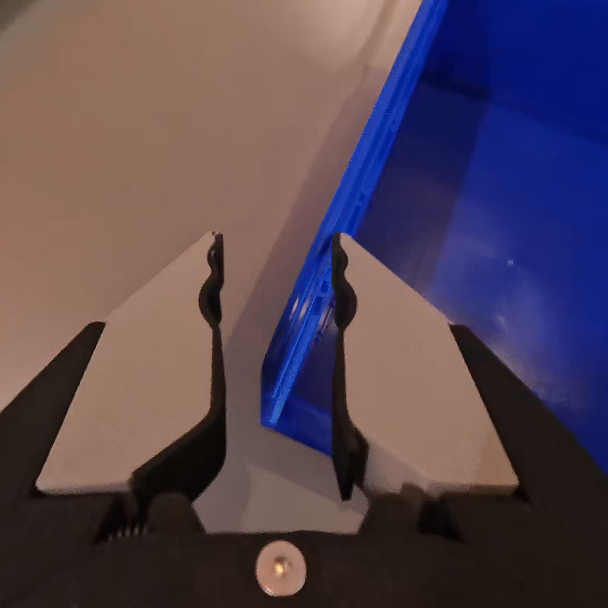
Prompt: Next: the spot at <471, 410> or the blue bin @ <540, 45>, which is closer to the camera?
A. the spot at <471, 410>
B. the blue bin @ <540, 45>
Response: A

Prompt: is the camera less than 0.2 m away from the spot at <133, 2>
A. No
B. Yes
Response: A

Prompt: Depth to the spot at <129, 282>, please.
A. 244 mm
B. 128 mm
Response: A

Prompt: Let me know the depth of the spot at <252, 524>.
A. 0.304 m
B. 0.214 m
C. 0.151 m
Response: B

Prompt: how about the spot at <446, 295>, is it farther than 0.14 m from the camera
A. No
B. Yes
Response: B

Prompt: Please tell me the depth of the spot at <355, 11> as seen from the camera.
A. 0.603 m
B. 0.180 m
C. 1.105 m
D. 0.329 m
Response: D

